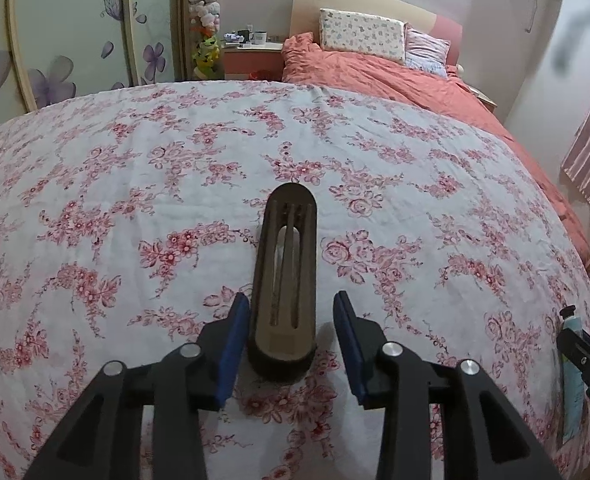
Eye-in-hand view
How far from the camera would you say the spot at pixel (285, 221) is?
It's 15.2 cm away.
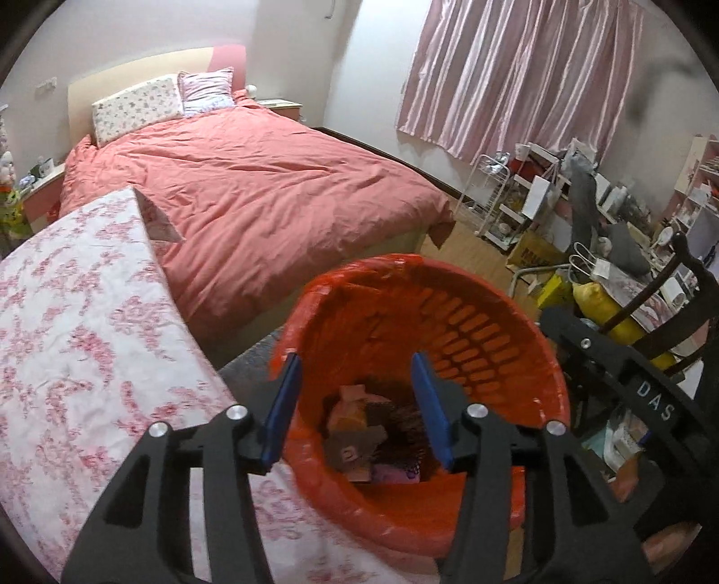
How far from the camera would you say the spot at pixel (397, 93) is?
It's 210.7 cm away.
